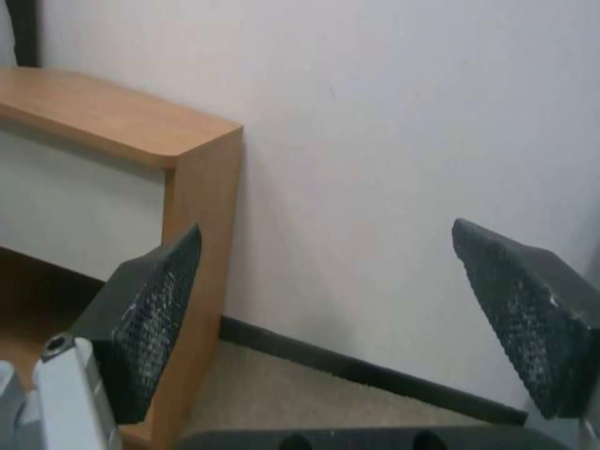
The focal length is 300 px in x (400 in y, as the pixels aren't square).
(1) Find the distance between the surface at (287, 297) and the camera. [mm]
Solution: About 797 mm
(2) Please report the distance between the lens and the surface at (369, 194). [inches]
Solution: About 27.1 in
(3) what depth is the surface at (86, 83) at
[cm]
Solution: About 60.5 cm
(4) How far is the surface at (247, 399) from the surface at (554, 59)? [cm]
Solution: About 85.1 cm
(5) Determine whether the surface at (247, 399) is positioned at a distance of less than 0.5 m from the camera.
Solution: Nope
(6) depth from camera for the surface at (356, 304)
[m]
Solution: About 0.779 m
